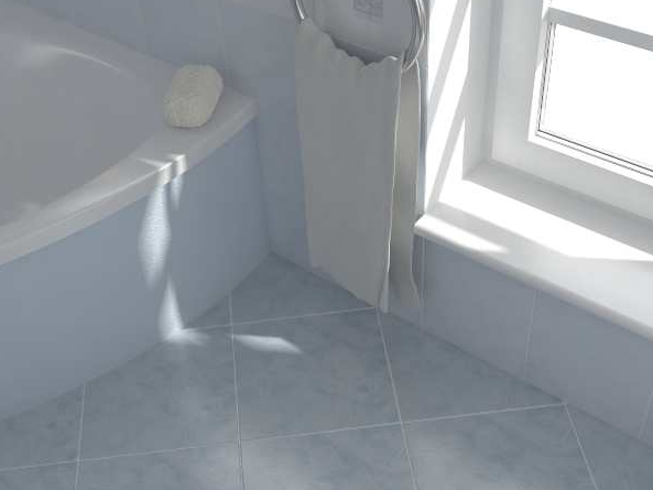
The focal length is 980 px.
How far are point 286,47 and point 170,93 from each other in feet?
0.86

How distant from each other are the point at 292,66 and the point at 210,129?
0.71 feet

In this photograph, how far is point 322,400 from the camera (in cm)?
204

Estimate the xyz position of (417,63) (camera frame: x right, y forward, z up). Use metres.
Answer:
(0.16, 1.74, 0.32)

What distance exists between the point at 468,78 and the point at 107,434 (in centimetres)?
102

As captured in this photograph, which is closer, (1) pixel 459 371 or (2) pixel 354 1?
(2) pixel 354 1

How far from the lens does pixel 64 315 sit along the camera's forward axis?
6.46 ft

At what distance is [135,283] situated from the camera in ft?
6.72

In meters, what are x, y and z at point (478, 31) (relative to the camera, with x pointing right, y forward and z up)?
(0.28, 1.83, 0.39)

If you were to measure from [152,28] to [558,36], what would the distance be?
90 cm

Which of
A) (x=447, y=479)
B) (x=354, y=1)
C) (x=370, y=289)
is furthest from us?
(x=370, y=289)

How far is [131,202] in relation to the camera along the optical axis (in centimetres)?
191

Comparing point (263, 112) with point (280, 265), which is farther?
point (280, 265)

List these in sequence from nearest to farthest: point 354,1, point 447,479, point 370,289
point 354,1 → point 447,479 → point 370,289

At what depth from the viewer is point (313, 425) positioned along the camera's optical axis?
1.99m

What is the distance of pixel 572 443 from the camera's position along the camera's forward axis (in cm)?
193

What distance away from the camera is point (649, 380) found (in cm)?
182

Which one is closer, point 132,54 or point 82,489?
point 82,489

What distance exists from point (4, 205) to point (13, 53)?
40 centimetres

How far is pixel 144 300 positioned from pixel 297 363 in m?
0.36

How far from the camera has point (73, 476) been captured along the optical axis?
75.8 inches

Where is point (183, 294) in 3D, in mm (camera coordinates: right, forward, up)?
(-321, 2169, -111)

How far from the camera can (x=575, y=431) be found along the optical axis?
1957 millimetres
